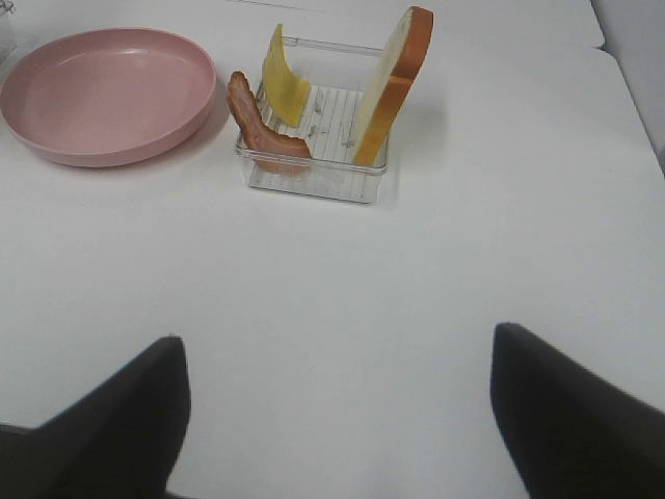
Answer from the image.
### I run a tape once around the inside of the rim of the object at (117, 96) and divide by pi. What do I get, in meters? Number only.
0.196

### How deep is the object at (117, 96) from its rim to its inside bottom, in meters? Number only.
0.023

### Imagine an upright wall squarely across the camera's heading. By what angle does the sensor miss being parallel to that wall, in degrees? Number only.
52

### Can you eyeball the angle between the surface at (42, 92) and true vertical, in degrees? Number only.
74

